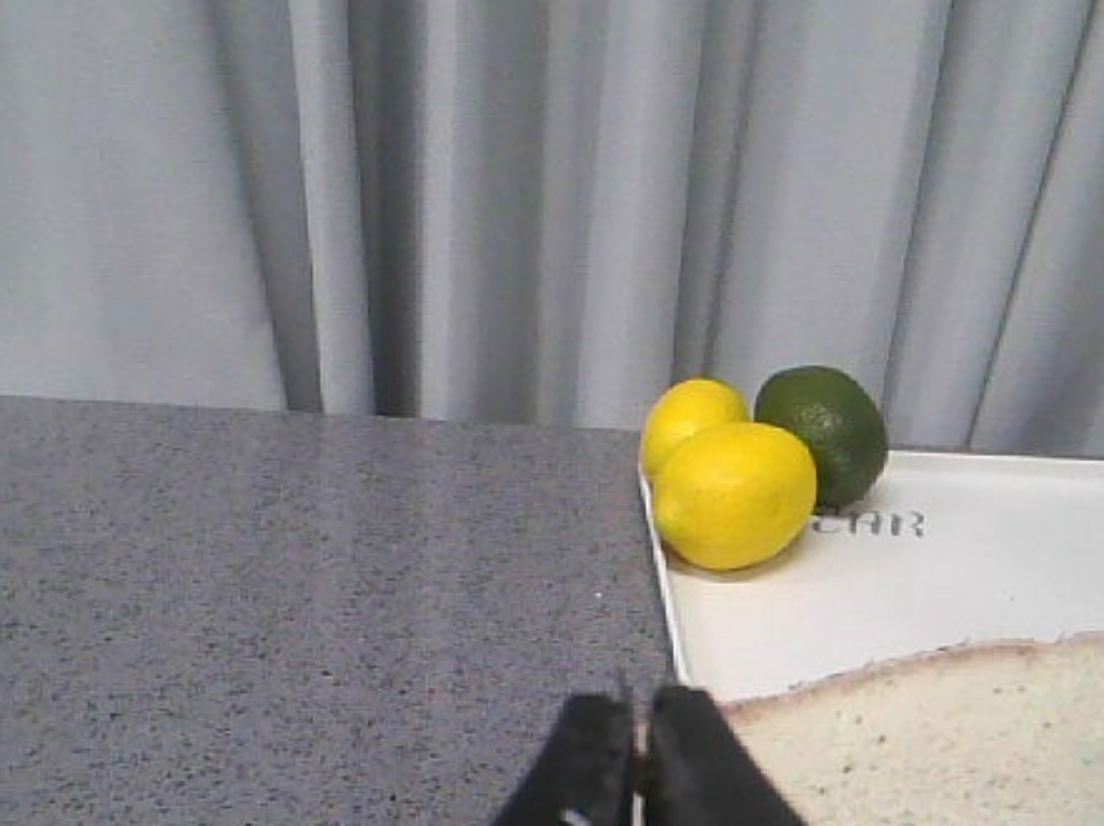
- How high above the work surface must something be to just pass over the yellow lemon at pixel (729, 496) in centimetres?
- 6.2 centimeters.
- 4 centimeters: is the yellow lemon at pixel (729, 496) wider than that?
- Yes.
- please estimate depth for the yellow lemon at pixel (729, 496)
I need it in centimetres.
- 52.5 centimeters.
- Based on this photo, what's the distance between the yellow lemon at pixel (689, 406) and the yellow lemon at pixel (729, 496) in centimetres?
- 8.8 centimeters.
